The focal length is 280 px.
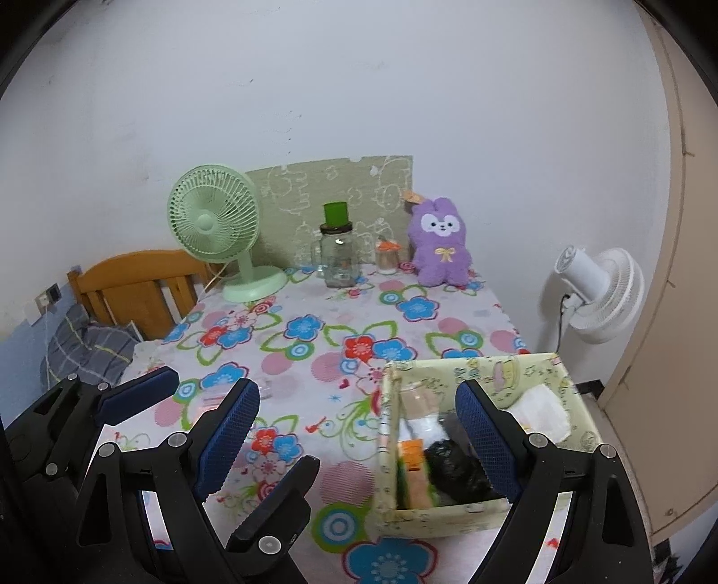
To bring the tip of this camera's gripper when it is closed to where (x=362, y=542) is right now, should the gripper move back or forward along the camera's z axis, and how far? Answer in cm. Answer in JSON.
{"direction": "forward", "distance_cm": 6.0}

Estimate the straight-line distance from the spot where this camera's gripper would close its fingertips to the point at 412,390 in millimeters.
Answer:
148

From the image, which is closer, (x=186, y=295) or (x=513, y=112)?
(x=513, y=112)

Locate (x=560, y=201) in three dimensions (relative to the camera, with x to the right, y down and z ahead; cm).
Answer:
(58.6, -30.6, 59.2)

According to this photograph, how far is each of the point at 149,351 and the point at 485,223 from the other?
3.229 ft

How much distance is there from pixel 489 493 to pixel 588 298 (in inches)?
25.51

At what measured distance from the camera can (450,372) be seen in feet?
0.846

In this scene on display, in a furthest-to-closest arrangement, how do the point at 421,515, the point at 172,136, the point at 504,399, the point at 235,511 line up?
1. the point at 172,136
2. the point at 504,399
3. the point at 235,511
4. the point at 421,515

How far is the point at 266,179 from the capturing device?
63.3 cm

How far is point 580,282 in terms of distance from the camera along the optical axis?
536 mm

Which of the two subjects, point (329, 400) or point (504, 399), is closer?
point (504, 399)

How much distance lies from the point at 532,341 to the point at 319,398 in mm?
840

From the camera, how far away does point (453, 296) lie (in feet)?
1.827

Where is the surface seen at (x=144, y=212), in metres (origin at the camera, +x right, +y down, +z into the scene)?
(-0.693, -0.311, 0.664)

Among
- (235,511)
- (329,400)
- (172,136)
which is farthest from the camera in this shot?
(172,136)

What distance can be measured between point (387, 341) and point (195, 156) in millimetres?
704

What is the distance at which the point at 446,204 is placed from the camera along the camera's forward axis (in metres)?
0.615

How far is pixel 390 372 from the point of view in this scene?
255 millimetres

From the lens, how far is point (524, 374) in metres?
0.253

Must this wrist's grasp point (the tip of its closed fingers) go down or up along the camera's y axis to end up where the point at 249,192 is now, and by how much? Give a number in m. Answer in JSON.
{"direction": "up", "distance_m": 0.255}

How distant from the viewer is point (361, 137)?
573mm

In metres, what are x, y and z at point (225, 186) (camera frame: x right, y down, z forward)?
(-0.245, -0.227, 0.440)

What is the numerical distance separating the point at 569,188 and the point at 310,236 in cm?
76.5

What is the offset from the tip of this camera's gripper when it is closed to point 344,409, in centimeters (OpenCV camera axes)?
(-1.6, 9.4, 20.8)

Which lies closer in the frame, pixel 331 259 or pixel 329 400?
pixel 329 400

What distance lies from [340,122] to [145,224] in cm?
69.3

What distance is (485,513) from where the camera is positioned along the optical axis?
12.9 centimetres
